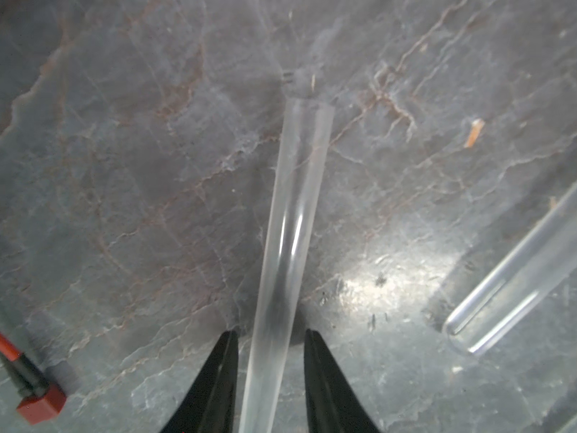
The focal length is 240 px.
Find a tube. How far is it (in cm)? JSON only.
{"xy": [294, 166], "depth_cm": 8.6}
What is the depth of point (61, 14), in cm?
7.8
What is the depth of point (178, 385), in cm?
10.9
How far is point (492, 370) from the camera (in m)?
0.101
